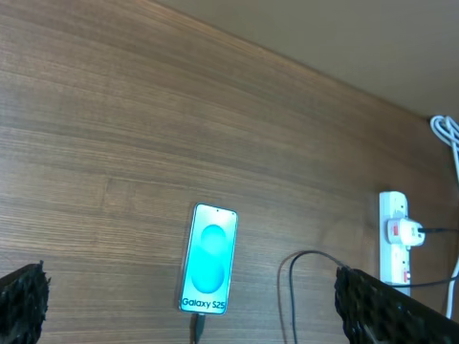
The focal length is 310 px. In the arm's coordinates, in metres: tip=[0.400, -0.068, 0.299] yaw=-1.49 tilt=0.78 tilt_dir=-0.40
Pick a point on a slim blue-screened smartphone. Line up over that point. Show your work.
Slim blue-screened smartphone: at (204, 295)
Going straight down, the gripper lands at: (88, 250)
Error right in the image ≈ 0.155 m
Error up in the image ≈ -0.060 m
Image right, in the arm's axes = (cos(yaw), sin(yaw)) = (cos(-1.49), sin(-1.49)) = (0.081, -0.997)
Image up, in the arm's axes = (-sin(yaw), cos(yaw)) = (0.997, 0.081)
Move = error right × image right + error up × image up = 0.155 × (0.081, -0.997) + (-0.060) × (0.997, 0.081) = (-0.047, -0.159) m
New position = tip + move = (0.400, -0.068) + (-0.047, -0.159) = (0.353, -0.227) m
Length of the move = √((-0.047)² + (-0.159)²) = 0.166 m
Lined up to begin with (within 0.02 m)? 0.166 ≥ 0.02, so no
